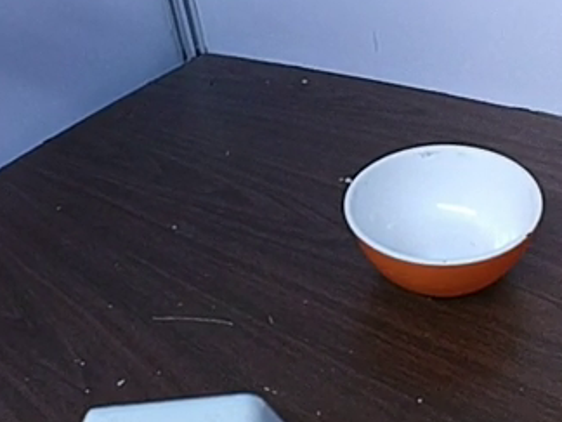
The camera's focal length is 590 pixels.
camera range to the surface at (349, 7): 24.0 inches.
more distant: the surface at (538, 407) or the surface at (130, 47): The surface at (130, 47).
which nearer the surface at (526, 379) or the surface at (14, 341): The surface at (526, 379).
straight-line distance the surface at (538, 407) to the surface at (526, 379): 0.8 inches.
